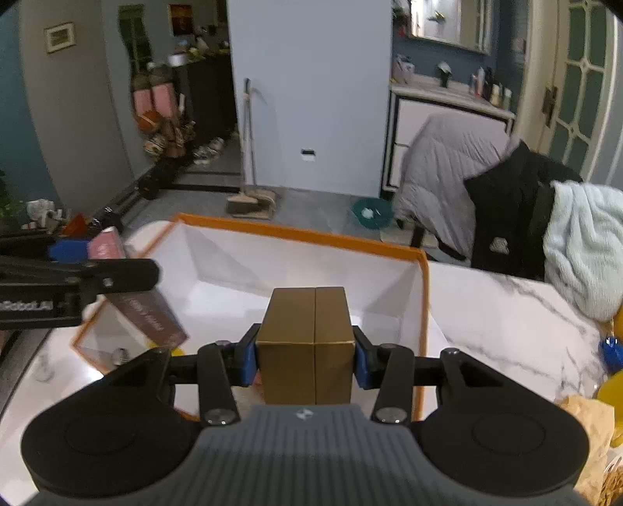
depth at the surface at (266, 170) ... 6.1 ft.
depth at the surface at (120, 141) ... 6.3 ft.
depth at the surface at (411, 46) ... 4.8 ft.
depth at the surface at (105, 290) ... 0.4 ft.
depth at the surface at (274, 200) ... 6.1 ft.
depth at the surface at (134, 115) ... 6.6 ft.
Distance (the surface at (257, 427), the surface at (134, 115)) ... 9.2 ft.
